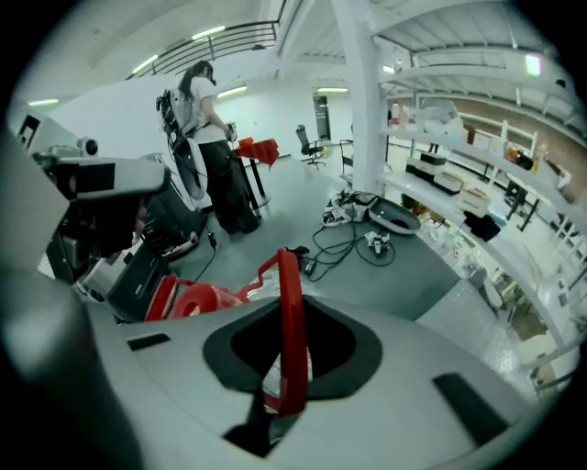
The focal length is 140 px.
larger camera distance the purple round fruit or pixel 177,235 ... not in view
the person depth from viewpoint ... 74.6 cm
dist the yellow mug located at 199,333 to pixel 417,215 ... not in the image
